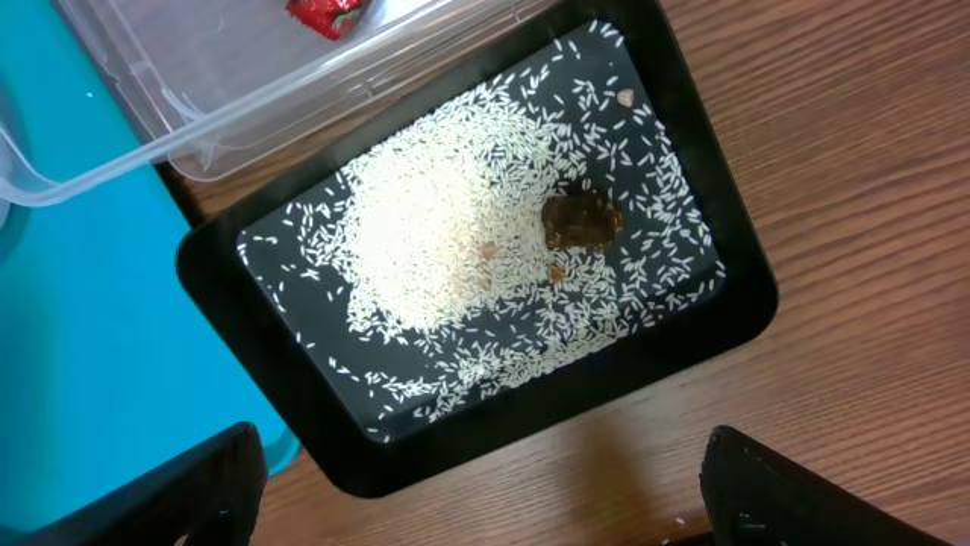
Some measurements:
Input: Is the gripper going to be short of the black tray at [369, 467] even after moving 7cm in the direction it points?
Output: Yes
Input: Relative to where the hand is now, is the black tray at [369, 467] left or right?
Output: Left
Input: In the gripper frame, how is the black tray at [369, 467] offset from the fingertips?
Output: Left by 7.3cm; down by 17.5cm; forward by 16.2cm
